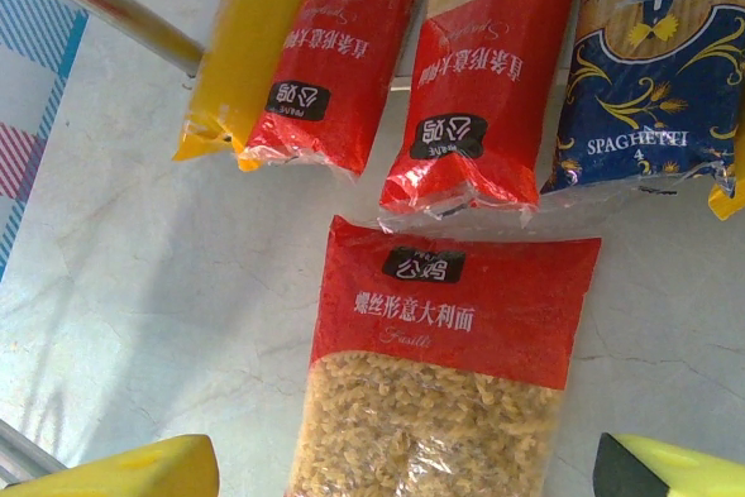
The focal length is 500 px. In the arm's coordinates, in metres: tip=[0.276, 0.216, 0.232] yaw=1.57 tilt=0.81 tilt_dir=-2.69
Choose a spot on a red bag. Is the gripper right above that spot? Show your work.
Red bag: at (445, 335)
Where the gripper would land: (562, 420)
Error right in the picture ~ -0.055 m
Error up in the picture ~ 0.047 m
Picture right, in the arm's axes = (cos(yaw), sin(yaw)) = (cos(1.57), sin(1.57)) = (0.001, 1.000)
Picture up, in the arm's axes = (-sin(yaw), cos(yaw)) = (-1.000, 0.001)
Move = error right * picture right + error up * picture up = -0.055 * (0.001, 1.000) + 0.047 * (-1.000, 0.001) = (-0.047, -0.055) m
New position = tip + move = (0.276, 0.216) + (-0.047, -0.055) = (0.229, 0.161) m
Length of the move = sqrt((-0.047)**2 + (-0.055)**2) = 0.072 m
Lined up (within 0.02 m)? 0.072 >= 0.02, so no
